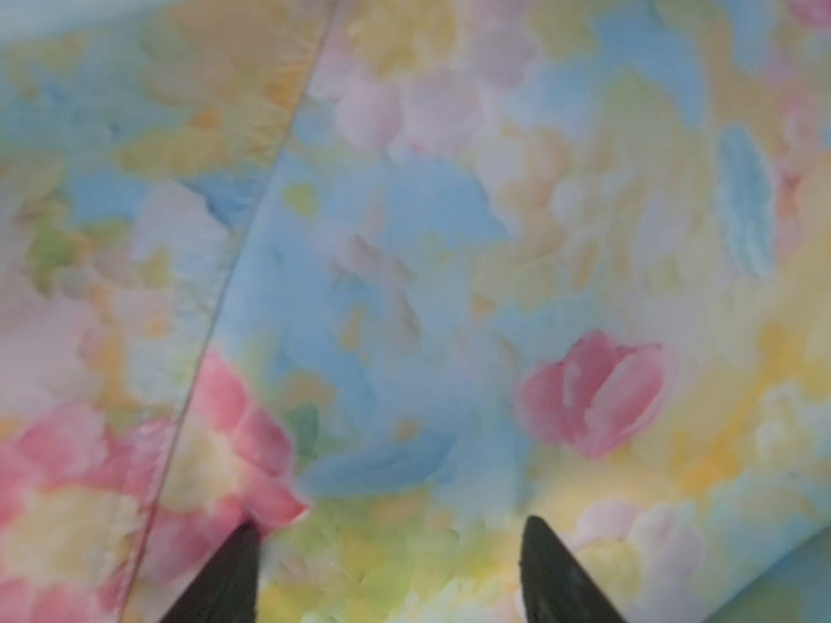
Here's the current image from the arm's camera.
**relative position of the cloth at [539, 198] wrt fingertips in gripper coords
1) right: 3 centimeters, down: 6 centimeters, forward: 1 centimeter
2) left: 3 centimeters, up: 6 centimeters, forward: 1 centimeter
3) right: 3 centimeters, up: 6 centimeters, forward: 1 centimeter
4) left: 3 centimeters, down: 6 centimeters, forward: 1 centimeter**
3

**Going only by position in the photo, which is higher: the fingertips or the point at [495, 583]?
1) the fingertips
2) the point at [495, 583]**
1

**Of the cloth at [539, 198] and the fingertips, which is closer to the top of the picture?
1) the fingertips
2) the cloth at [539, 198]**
2

